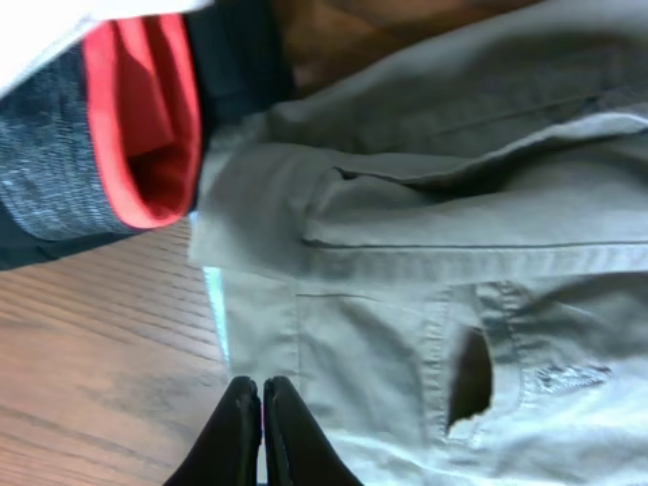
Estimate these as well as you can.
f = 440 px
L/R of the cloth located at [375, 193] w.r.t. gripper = right
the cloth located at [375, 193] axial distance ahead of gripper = 124 millimeters
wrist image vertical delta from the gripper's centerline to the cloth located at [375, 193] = up 3 millimeters
